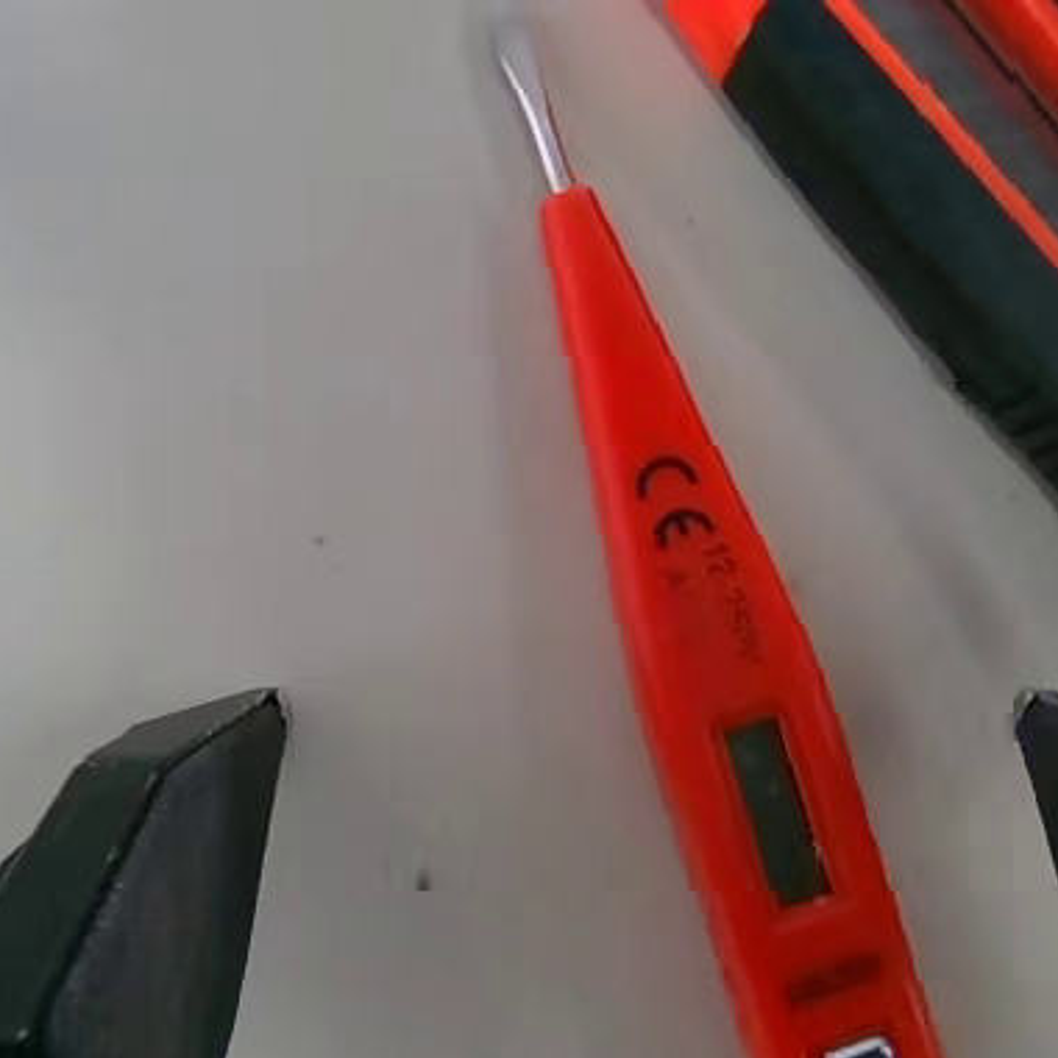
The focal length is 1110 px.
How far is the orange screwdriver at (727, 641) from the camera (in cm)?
9.5
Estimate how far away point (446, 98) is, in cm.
10.4
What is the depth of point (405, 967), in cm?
10.3
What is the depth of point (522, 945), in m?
0.105
